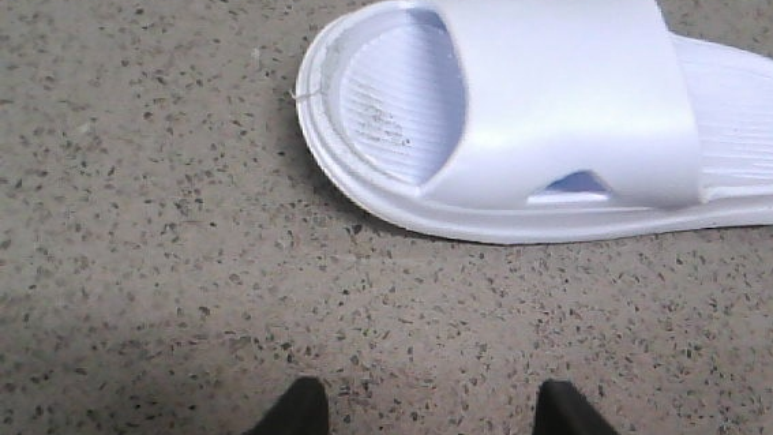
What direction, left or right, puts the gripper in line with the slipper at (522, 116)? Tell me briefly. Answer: From what I can see, right.
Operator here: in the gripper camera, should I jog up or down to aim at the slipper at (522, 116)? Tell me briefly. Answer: Go up to aim at the slipper at (522, 116).
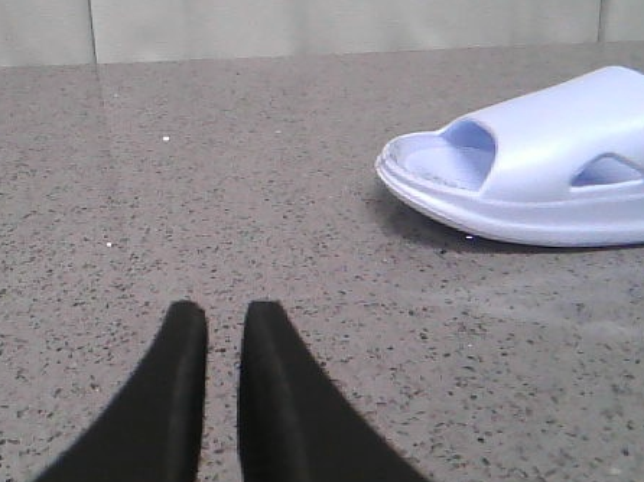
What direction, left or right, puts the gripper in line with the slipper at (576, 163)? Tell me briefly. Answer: From what I can see, right.
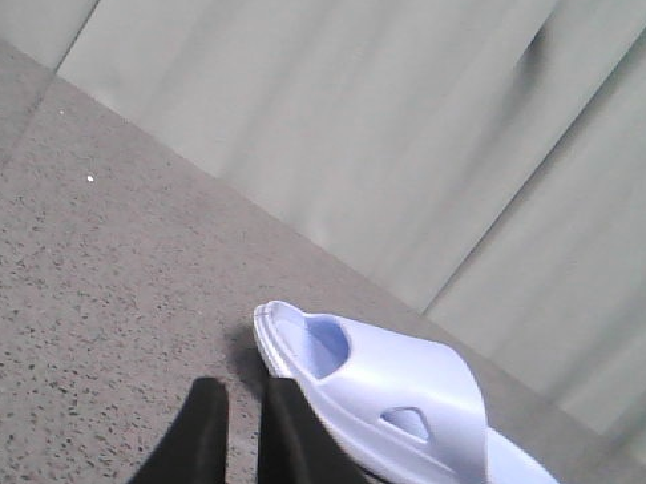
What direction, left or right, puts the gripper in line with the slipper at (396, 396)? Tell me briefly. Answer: From what I can see, right.
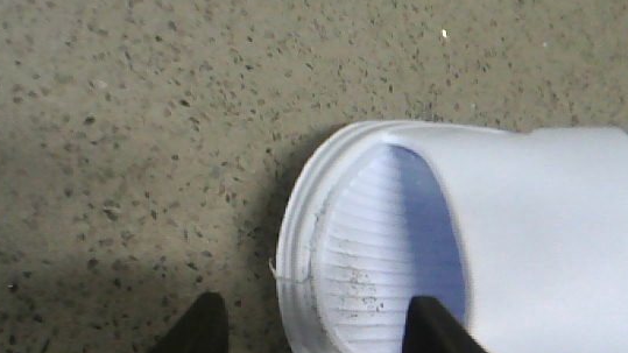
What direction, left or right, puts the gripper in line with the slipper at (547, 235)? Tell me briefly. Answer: From what I can see, right.
